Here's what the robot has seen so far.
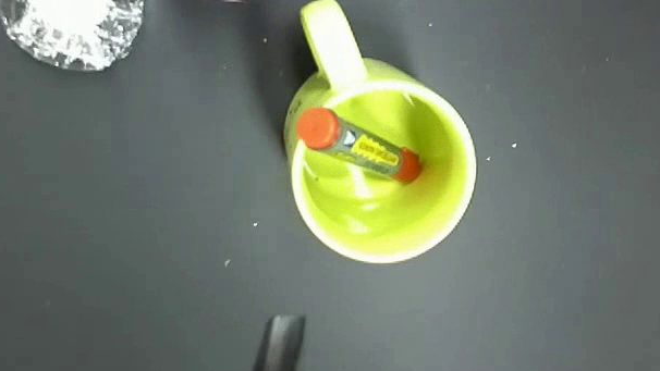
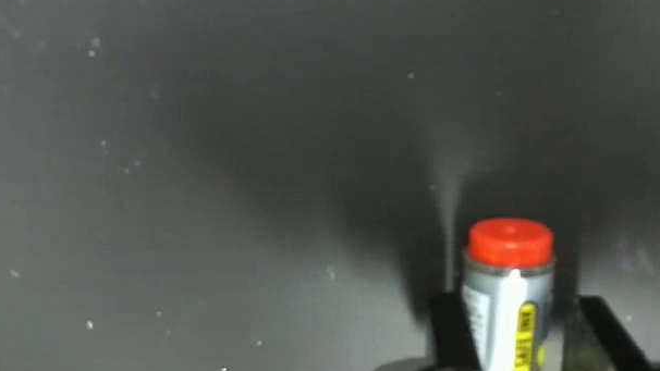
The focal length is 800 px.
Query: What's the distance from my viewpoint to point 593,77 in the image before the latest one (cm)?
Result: 46.7 centimeters
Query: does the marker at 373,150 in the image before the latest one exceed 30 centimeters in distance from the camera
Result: yes
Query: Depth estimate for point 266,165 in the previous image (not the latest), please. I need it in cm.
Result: 45.9 centimeters
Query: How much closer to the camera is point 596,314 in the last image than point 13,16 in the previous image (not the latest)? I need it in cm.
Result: 25.7 centimeters
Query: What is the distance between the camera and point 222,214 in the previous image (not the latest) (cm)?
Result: 46.5 centimeters
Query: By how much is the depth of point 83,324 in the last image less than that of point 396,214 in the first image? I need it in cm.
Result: 22.8 centimeters
